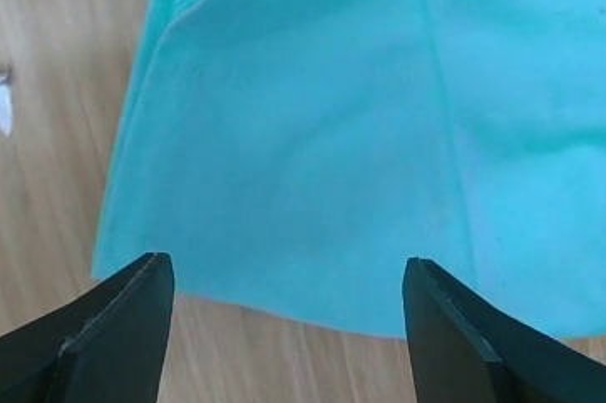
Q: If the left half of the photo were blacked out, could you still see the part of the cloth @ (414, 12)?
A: yes
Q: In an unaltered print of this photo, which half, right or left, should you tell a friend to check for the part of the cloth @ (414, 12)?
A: right
